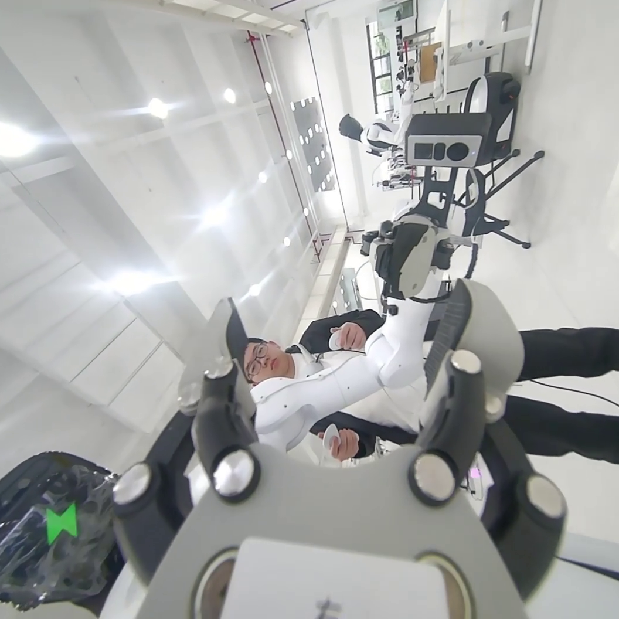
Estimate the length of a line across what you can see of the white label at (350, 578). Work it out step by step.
Real size ~ 3.6 cm
Edges: (232, 578), (442, 578)
Apparent size = 442 - 232 = 210 px
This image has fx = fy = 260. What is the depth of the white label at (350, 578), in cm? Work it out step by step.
Distance = focal length * real size / apparent size = 260 * 3.6 / 210 = 4.5 cm
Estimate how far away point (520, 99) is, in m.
2.08
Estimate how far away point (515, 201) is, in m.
2.29
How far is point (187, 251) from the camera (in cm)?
358.4
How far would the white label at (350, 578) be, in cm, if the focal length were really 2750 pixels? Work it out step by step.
Distance = focal length * real size / apparent size = 2750 * 3.6 / 210 = 47.1 cm
